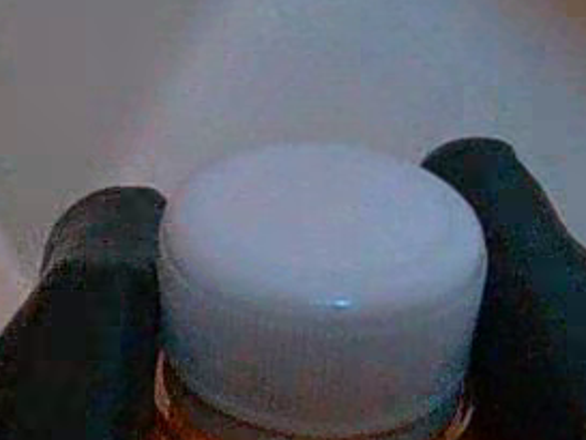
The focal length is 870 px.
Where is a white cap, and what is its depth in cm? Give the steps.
Location: (320, 265)
Edge pixels: (164, 309), (477, 309)
Size in the image = 477 - 164 = 313 px
Physical size ~ 2.6 cm
Depth = focal length * physical size / size in the image = 870 * 2.6 / 313 = 7.2 cm
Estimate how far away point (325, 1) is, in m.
0.265
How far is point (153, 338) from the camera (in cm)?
7.2
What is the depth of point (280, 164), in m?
0.081
